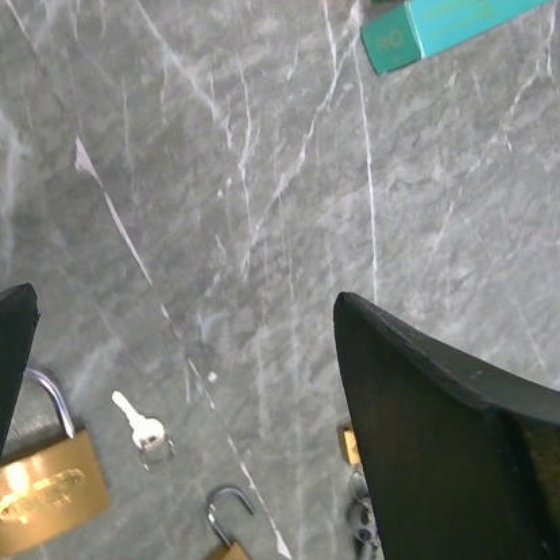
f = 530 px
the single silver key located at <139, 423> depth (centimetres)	33.2
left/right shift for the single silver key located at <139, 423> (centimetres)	3.6 left
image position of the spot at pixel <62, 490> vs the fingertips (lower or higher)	lower
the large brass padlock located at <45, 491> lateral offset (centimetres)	8.3 left
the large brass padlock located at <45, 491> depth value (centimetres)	29.4
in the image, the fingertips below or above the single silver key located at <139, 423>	above
